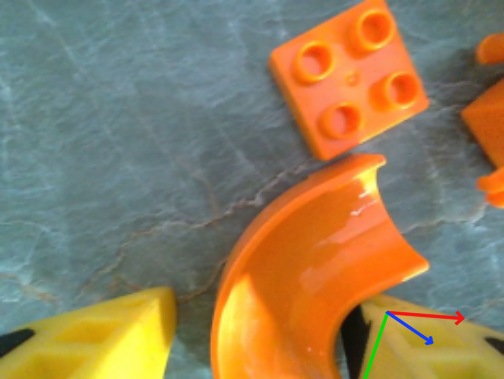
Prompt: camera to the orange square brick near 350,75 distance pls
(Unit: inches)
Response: 3.1 inches.

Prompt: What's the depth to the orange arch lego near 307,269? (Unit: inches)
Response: 3.2 inches.

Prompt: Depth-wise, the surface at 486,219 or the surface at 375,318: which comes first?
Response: The surface at 375,318.

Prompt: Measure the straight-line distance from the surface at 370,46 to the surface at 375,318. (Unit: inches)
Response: 2.5 inches.

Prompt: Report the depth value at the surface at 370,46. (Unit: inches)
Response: 2.9 inches.

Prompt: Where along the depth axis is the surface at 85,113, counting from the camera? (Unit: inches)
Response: 3.4 inches.

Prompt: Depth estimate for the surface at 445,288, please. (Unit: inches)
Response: 3.8 inches.

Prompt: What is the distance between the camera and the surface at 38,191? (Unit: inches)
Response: 3.5 inches.

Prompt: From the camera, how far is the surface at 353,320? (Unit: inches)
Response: 3.2 inches.

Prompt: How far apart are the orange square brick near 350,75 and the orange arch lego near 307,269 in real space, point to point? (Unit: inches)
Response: 2.0 inches.

